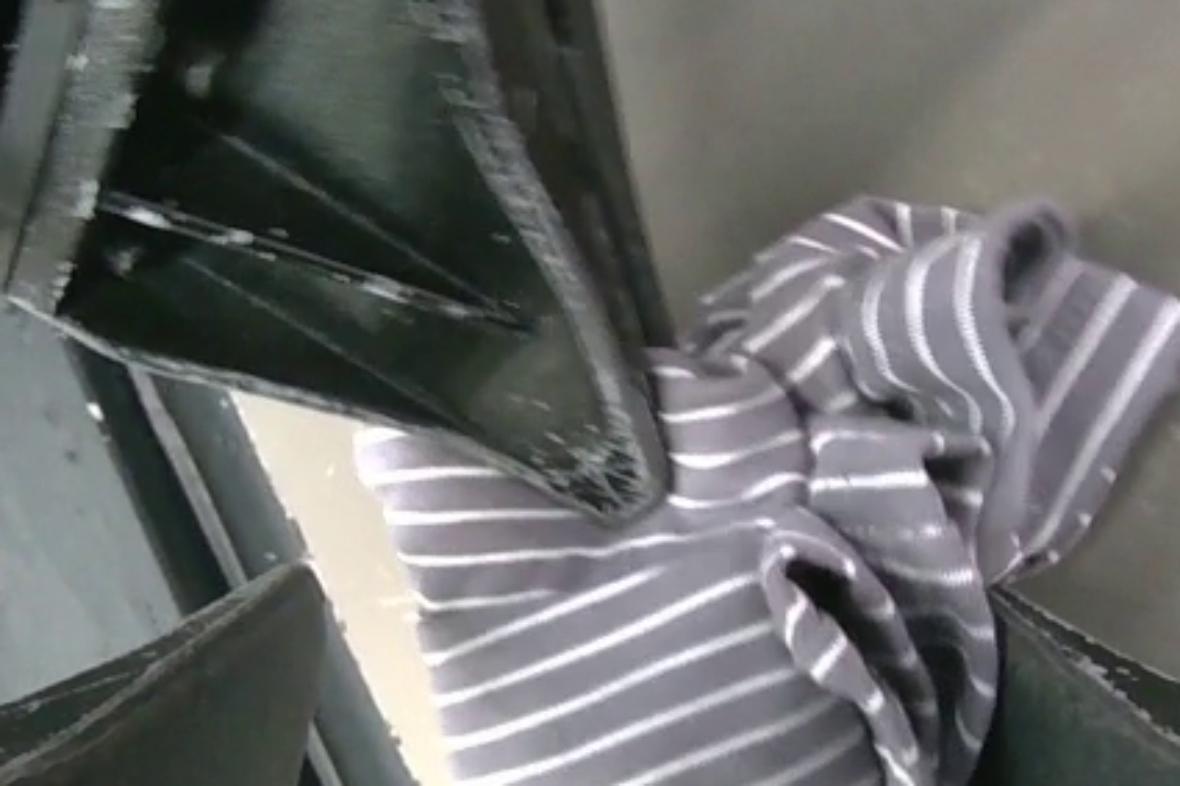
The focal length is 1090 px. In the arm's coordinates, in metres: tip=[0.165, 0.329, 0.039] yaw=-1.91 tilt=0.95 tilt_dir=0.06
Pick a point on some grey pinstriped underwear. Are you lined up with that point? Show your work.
Grey pinstriped underwear: pixel (681, 742)
Spot straight below the gripper: (625, 592)
Offset right in the image: about 0.011 m
Offset up in the image: about -0.017 m
Image right, in the arm's axes = (cos(yaw), sin(yaw)) = (cos(-1.91), sin(-1.91)) = (-0.333, -0.943)
Image up, in the arm's axes = (-sin(yaw), cos(yaw)) = (0.943, -0.333)
Move = offset right * image right + offset up * image up = 0.011 * (-0.333, -0.943) + (-0.017) * (0.943, -0.333) = (-0.020, -0.005) m
Goal = tip + move = (0.165, 0.329) + (-0.020, -0.005) = (0.145, 0.324) m
Distance to move = sqrt((-0.020)^2 + (-0.005)^2) = 0.021 m
Lined up (within 0.02 m)? 0.021 >= 0.02, so no
